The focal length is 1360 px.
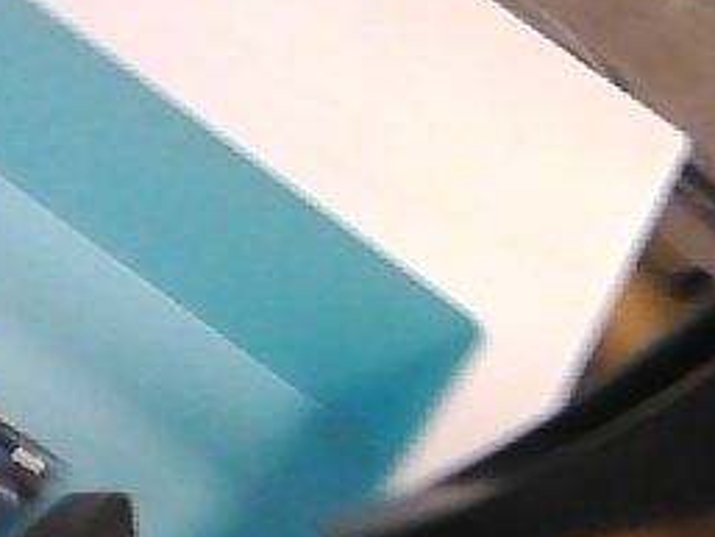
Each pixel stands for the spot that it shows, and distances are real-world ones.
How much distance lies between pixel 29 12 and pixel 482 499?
531 mm

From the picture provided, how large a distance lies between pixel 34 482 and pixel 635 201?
0.483 meters

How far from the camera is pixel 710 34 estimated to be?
1.095m

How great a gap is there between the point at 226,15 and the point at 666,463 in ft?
2.346

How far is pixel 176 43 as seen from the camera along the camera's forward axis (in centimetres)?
80.3

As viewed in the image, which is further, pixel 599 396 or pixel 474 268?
pixel 474 268

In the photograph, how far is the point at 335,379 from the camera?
661mm

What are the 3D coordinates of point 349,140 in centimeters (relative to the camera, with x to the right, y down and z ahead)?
(-0.5, -7.6, 81.5)

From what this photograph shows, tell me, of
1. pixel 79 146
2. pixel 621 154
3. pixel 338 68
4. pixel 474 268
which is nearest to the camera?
pixel 79 146

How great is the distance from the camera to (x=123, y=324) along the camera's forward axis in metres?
0.661

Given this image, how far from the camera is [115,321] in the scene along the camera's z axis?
660 millimetres

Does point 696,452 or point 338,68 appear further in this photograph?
point 338,68

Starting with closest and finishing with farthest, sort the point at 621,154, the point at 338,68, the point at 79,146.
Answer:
the point at 79,146 → the point at 338,68 → the point at 621,154

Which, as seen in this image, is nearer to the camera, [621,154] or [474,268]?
[474,268]

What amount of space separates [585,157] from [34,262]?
0.394m

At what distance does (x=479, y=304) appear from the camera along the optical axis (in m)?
0.770

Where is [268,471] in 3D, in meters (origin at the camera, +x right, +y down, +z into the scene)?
(-0.040, 0.093, 0.640)

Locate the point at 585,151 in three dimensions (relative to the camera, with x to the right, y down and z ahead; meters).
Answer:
(0.154, -0.079, 0.909)

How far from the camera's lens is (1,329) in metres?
0.633

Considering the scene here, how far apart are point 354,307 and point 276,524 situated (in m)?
0.103

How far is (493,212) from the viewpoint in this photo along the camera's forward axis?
2.713 ft

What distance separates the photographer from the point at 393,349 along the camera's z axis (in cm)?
63.7
